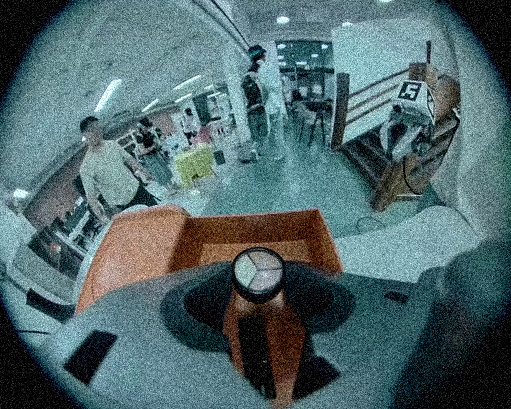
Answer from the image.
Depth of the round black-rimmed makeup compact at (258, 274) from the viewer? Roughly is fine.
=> 9 cm.
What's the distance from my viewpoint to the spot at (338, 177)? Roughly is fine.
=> 150 cm.
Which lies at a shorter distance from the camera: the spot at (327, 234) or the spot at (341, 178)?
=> The spot at (327, 234).
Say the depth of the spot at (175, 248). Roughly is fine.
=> 9 cm.
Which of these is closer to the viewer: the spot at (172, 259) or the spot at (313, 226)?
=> The spot at (172, 259).
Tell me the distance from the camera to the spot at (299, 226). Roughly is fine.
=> 12 cm.
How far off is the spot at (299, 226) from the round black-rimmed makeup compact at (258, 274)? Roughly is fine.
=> 6 cm.
